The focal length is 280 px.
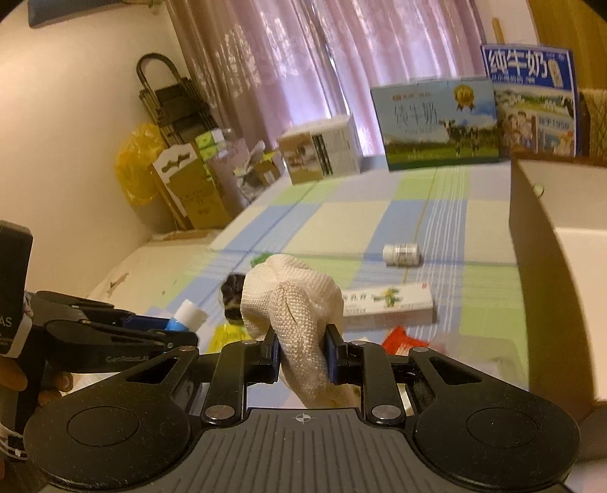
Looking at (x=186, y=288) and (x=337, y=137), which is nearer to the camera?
(x=186, y=288)

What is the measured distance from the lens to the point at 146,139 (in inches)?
54.66

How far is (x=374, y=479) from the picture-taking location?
3.8 cm

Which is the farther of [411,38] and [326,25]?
[326,25]

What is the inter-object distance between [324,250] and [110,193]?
1.592m

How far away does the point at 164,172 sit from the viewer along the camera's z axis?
4.568 ft

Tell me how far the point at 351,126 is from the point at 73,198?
5.129 feet

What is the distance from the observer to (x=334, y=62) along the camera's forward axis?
4.192 ft

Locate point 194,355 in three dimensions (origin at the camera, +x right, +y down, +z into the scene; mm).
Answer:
(-35, 30, 84)

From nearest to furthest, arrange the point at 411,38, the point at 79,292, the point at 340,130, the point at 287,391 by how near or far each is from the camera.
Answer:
the point at 287,391, the point at 340,130, the point at 411,38, the point at 79,292

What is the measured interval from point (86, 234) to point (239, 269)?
144.9 cm

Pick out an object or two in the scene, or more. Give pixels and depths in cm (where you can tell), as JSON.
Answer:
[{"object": "dark folded rack", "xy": [170, 102], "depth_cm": 159.9}, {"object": "yellow plastic bag", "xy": [135, 162], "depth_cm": 135.3}, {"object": "plain cream wall", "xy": [68, 125]}]

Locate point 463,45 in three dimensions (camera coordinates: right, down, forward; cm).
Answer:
(78.3, -105.4, 89.9)

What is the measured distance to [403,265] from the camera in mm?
364

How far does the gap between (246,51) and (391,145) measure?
1.464 m

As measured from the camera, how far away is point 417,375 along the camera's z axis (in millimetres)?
75

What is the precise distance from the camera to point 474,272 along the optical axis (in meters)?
0.309

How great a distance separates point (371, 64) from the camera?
1219mm
